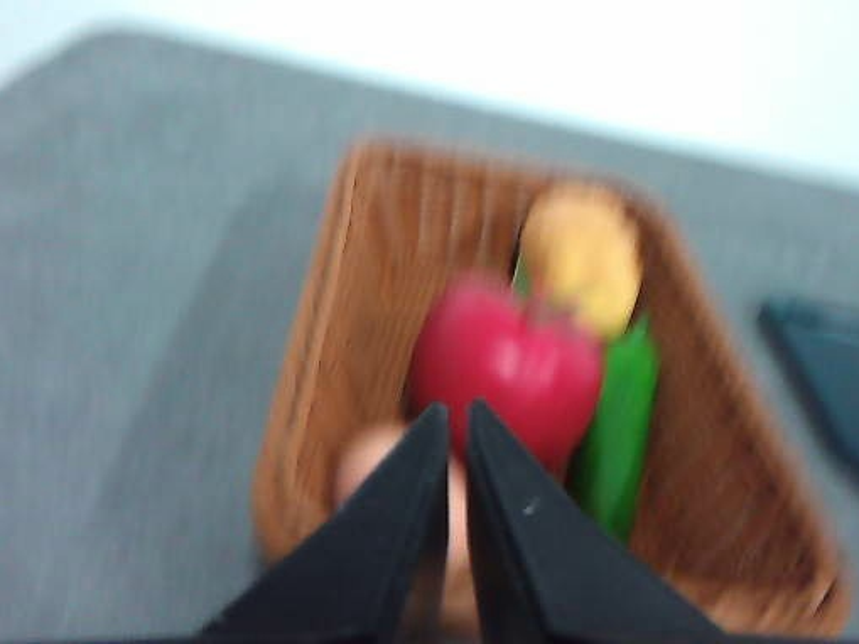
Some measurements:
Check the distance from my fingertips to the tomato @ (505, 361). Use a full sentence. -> The tomato @ (505, 361) lies roughly 0.171 m from the fingertips.
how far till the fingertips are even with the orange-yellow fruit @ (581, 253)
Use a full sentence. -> Depth-wise, along the approach, the orange-yellow fruit @ (581, 253) lies in front of the fingers by 0.277 m.
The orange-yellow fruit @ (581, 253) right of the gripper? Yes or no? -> Yes.
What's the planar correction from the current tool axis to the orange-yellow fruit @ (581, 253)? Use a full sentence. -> To center the orange-yellow fruit @ (581, 253) on the tool axis, the gripper moves 0.065 m to the right and 0.079 m down.
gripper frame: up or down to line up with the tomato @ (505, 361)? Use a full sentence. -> In the end effector's frame, pointing straight at the tomato @ (505, 361) requires the gripper to move down.
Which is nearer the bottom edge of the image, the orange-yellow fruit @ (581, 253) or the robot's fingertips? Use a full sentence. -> The robot's fingertips are nearer the bottom of the image than the orange-yellow fruit @ (581, 253).
